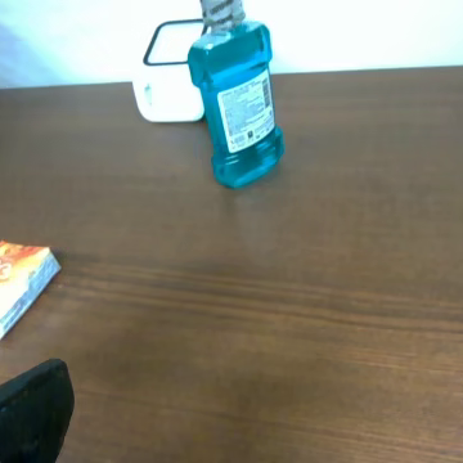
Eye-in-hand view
### L/R offset to the bottle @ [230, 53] from the tips?
[A] 34 millimeters right [B] 34 millimeters left
[B]

### Along the viewing direction, how far away is the white printed label?
[A] 252 millimeters [B] 361 millimeters
[B]

### pointing at the white printed label: required horizontal and vertical move
[A] 25 millimeters right, 22 millimeters down [B] 25 millimeters left, 22 millimeters up [C] 25 millimeters left, 22 millimeters down [D] 25 millimeters right, 22 millimeters up
[B]

### In the wrist cam, what up/down offset separates the end effector's pointing axis from the bottle?
[A] 62 millimeters down [B] 62 millimeters up
[B]

